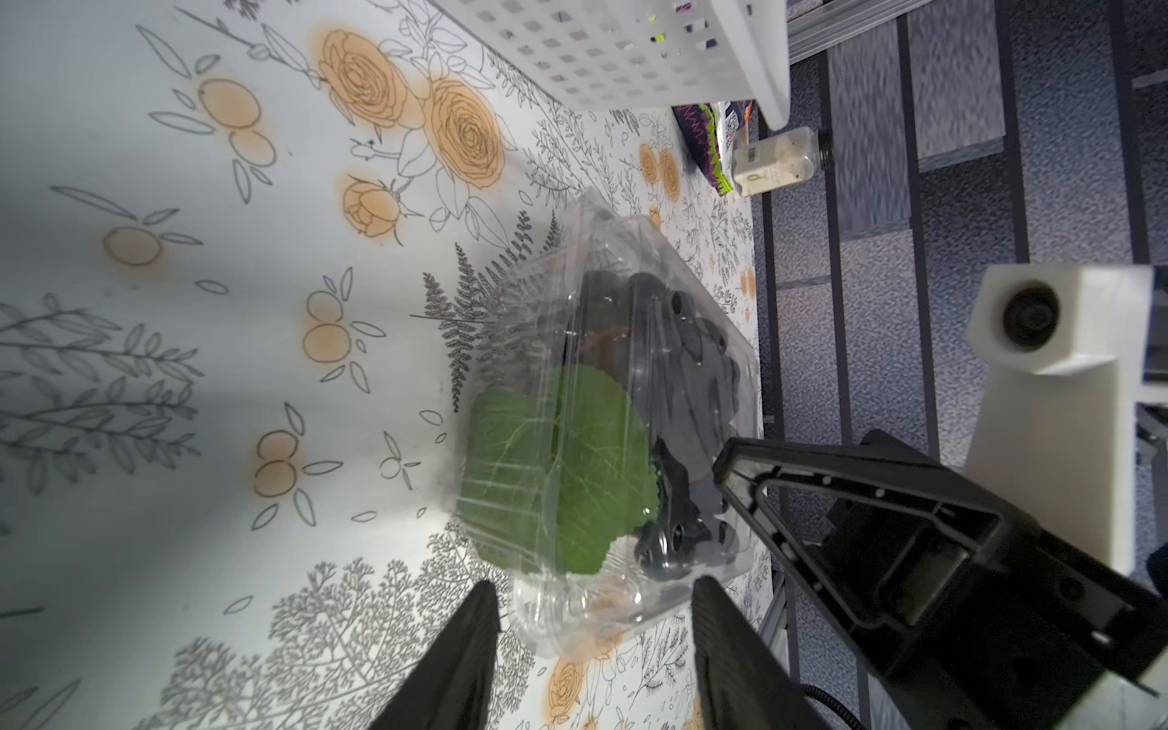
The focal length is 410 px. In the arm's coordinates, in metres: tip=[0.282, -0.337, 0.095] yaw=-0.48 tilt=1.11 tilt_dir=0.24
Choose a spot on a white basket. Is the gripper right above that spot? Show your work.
White basket: at (610, 54)
Where the gripper would land: (403, 547)
Error right in the image ≈ 0.037 m
Error up in the image ≈ 0.172 m
Image right, in the arm's axes = (cos(yaw), sin(yaw)) = (cos(-0.48), sin(-0.48)) = (0.887, -0.462)
Image up, in the arm's axes = (-sin(yaw), cos(yaw)) = (0.462, 0.887)
Move = error right · image right + error up · image up = 0.037 · (0.887, -0.462) + 0.172 · (0.462, 0.887) = (0.112, 0.135) m
Goal = tip + move = (0.282, -0.337) + (0.112, 0.135) = (0.394, -0.202) m
Length of the move = √(0.112² + 0.135²) = 0.175 m
Lined up (within 0.02 m)? 0.175 ≥ 0.02, so no
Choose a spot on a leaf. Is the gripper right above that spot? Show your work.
Leaf: at (103, 206)
Where the gripper would land: (403, 547)
Error right in the image ≈ -0.075 m
Error up in the image ≈ 0.081 m
Image right, in the arm's axes = (cos(yaw), sin(yaw)) = (cos(-0.48), sin(-0.48)) = (0.887, -0.462)
Image up, in the arm's axes = (-sin(yaw), cos(yaw)) = (0.462, 0.887)
Move = error right · image right + error up · image up = -0.075 · (0.887, -0.462) + 0.081 · (0.462, 0.887) = (-0.029, 0.106) m
Goal = tip + move = (0.282, -0.337) + (-0.029, 0.106) = (0.253, -0.231) m
Length of the move = √((-0.029)² + 0.106²) = 0.110 m
Lined up (within 0.02 m)? 0.110 ≥ 0.02, so no
